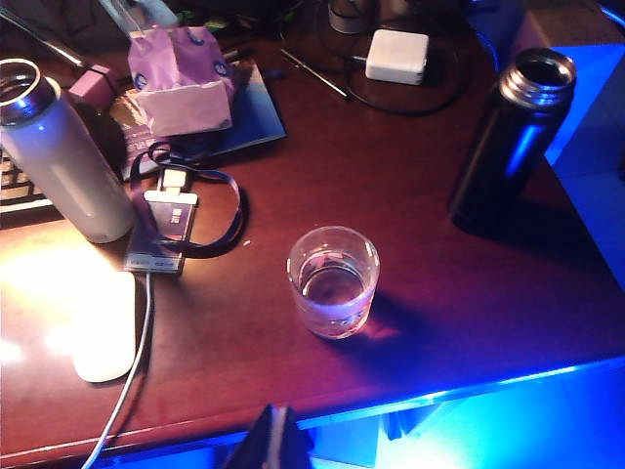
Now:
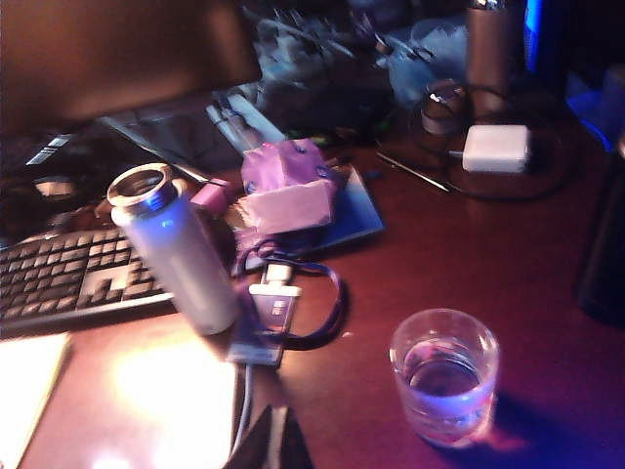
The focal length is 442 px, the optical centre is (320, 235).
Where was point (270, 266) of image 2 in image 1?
[167, 171]
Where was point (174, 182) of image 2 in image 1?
[49, 79]
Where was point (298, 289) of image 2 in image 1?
[197, 197]
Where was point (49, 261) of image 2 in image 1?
out of view
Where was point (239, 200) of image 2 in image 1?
[127, 93]
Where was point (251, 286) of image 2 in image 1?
[146, 193]
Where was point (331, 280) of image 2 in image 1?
[231, 188]
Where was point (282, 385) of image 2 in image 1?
[183, 292]
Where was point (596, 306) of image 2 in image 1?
[465, 219]
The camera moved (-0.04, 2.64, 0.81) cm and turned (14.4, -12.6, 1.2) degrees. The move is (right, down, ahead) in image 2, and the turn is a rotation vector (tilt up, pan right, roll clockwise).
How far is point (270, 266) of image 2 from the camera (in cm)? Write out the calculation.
Same point in image 1: (167, 171)
Lens distortion: small
Without the rotation = (167, 171) rotated by (-14.4, 12.6, -1.2) degrees = (270, 286)
Parallax in y = 286 - 266 = 20 px
Pixels from centre = 286 - 235 = 51 px
Depth = (focal length * move down - pixels from centre * move ahead) / parallax = (442 * 2.64 - 51 * 0.81) / 20 = (1166.88 - 41.31) / 20 = 1125.57 / 20 = 56.3 cm
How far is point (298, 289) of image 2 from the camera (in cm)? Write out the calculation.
Same point in image 1: (197, 197)
Lens distortion: small
Without the rotation = (197, 197) rotated by (-14.4, 12.6, -1.2) degrees = (297, 310)
Parallax in y = 310 - 289 = 21 px
Pixels from centre = 310 - 235 = 75 px
Depth = (focal length * move down - pixels from centre * move ahead) / parallax = (442 * 2.64 - 75 * 0.81) / 21 = (1166.88 - 60.75) / 21 = 1106.13 / 21 = 52.7 cm
